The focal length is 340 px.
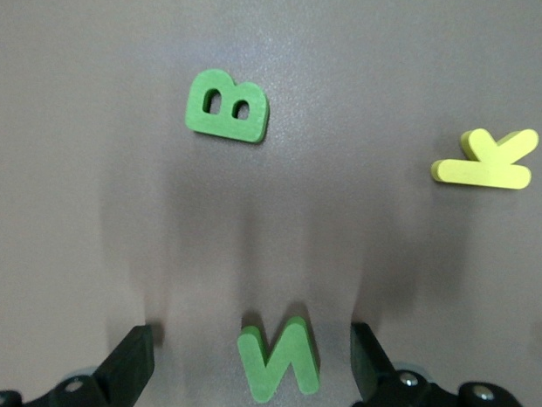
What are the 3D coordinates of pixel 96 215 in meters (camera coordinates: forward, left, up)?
(0.147, 0.076, -0.005)

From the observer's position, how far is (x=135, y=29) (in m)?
0.138

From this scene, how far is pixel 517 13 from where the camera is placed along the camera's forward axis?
12.4cm

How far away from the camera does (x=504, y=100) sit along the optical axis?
0.418 feet

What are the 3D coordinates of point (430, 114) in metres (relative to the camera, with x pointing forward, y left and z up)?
(0.130, -0.062, 0.035)

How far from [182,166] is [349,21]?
0.287ft

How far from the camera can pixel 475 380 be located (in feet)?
0.454

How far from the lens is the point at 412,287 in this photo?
137mm

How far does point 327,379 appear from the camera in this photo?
145 millimetres

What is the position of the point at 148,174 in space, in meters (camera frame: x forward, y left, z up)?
(0.143, 0.052, 0.012)

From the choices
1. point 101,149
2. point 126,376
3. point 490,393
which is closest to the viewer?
point 490,393

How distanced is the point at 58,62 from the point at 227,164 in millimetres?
83

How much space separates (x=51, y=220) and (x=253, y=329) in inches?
3.97

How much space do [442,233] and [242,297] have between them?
0.285 feet

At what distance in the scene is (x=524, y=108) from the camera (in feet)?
0.417

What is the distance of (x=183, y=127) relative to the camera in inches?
5.51

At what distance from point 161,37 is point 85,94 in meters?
0.040

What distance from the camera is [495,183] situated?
0.124 m

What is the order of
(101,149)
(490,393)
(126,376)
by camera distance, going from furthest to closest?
1. (101,149)
2. (126,376)
3. (490,393)

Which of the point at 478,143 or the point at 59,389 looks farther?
the point at 478,143

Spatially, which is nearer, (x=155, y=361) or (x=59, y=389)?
(x=59, y=389)

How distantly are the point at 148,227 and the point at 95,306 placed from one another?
0.045 m

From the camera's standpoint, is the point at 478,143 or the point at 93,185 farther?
the point at 93,185
